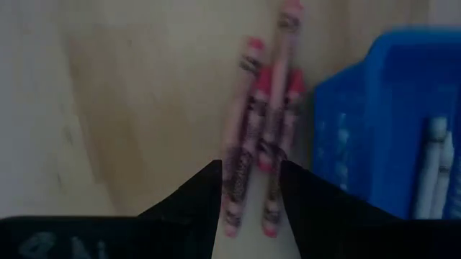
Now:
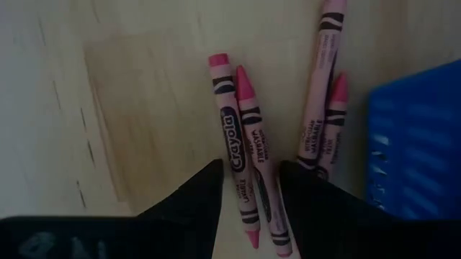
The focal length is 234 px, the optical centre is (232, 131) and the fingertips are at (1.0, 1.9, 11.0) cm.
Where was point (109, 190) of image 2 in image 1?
[86, 172]
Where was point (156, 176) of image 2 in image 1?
[134, 159]
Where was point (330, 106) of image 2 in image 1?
[288, 96]
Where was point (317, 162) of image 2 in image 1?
[277, 144]
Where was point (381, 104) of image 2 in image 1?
[326, 95]
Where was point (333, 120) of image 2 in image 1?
[290, 108]
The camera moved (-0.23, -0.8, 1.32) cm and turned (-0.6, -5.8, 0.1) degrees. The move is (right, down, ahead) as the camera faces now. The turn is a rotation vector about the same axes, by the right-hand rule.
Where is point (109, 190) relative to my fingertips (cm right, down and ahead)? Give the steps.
Same point in image 1: (86, 172)
Lens distortion: small
Corrected for the turn = (86, 172) rotated by (0.6, 5.8, -0.1) degrees = (117, 168)
Disparity in y = 168 - 190 = -22 px
Pixels from centre = 168 - 131 = 37 px
Depth = (focal length * move down - pixels from centre * move ahead) / disparity = (234 * (-0.8) - 37 * 1.32) / (-22) = (-187.2 - 48.84) / (-22) = -236.04 / (-22) = 10.7 cm
Right of the camera = (x - centre x) * depth / focal length = (109 - 232) * 10.7 / 234 = -5.6 cm
Down from the camera = (y - centre y) * depth / focal length = (190 - 131) * 10.7 / 234 = 2.7 cm
From the fingertips = (right, down, depth) - fingertips = (-5.6, 2.7, 10.7) - (1.0, 1.9, 11.0) = (-6.6, 0.8, -0.3) cm
Between the fingers? no
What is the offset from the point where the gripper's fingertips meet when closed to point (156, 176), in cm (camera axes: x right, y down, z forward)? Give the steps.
Same point in image 1: (134, 159)
Lens distortion: small
Corrected for the turn = (134, 159) rotated by (0.6, 5.8, -0.1) degrees = (161, 156)
Disparity in y = 156 - 176 = -20 px
Pixels from centre = 156 - 131 = 25 px
Depth = (focal length * move down - pixels from centre * move ahead) / disparity = (234 * (-0.8) - 25 * 1.32) / (-20) = (-187.2 - 33) / (-20) = -220.2 / (-20) = 11.0 cm
Right of the camera = (x - centre x) * depth / focal length = (156 - 232) * 11.0 / 234 = -3.6 cm
Down from the camera = (y - centre y) * depth / focal length = (176 - 131) * 11.0 / 234 = 2.1 cm
From the fingertips = (right, down, depth) - fingertips = (-3.6, 2.1, 11.0) - (1.0, 1.9, 11.0) = (-4.6, 0.2, 0.0) cm
Between the fingers? maybe
